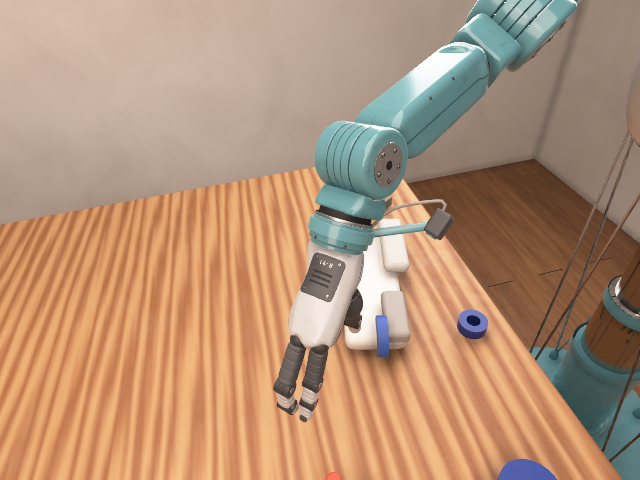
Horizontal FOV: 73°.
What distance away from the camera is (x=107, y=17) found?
171.7cm

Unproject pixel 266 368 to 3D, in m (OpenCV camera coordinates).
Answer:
(-0.110, 0.263, 0.879)

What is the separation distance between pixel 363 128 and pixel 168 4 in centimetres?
173.0

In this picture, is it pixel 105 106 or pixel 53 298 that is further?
pixel 105 106

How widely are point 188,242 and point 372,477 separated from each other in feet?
2.509

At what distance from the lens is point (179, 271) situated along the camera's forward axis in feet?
3.632

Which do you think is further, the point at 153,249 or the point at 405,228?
the point at 153,249

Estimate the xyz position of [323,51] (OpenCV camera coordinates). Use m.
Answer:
(0.016, -0.883, 2.007)

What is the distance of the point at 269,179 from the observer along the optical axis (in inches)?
55.39

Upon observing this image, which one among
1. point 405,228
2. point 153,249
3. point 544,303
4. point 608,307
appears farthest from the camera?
point 544,303

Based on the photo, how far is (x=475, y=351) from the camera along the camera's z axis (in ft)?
2.887

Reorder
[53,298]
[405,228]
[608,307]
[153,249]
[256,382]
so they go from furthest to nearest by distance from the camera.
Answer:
[153,249] > [53,298] > [608,307] > [256,382] > [405,228]

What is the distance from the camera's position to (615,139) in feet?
7.031

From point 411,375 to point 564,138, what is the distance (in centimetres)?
221.1

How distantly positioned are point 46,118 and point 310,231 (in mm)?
1985

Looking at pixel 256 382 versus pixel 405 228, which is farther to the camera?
pixel 256 382

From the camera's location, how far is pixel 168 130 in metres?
2.067

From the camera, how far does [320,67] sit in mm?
2052

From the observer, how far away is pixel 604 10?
80.99 inches

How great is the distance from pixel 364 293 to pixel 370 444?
0.314m

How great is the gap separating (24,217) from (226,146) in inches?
42.61

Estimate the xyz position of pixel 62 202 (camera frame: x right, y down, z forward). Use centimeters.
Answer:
(-130.4, -19.0, 217.0)

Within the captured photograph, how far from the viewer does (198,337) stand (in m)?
0.947
